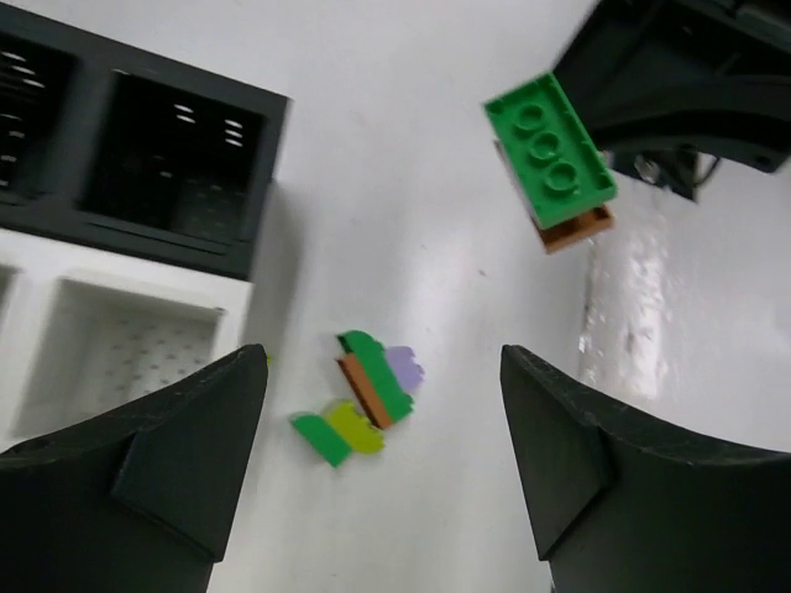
[INFO] the green plastic brick at (561, 173) along-axis offset from the fingertips: 0.08 metres
[INFO] lateral gap from the gripper to the green plastic brick at (561, 173): Right 0.07 metres
